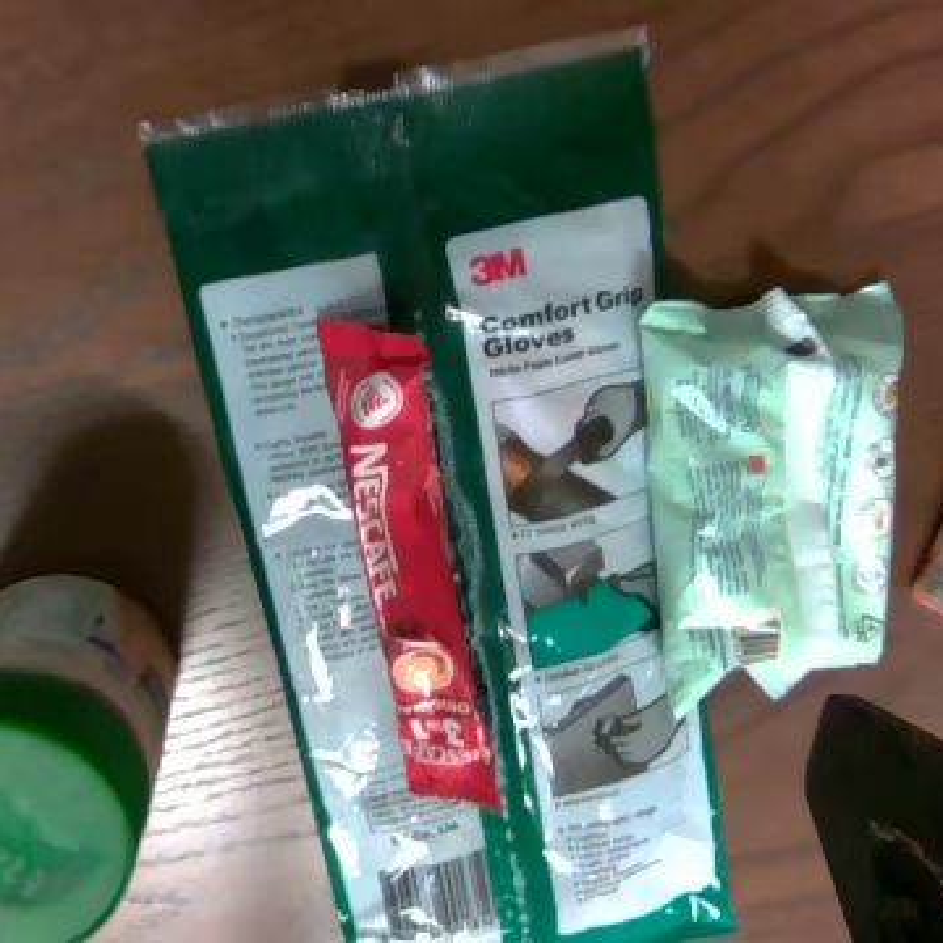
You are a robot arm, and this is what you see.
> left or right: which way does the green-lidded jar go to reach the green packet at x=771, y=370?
Right
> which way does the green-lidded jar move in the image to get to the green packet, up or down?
Up
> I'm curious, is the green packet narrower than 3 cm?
No
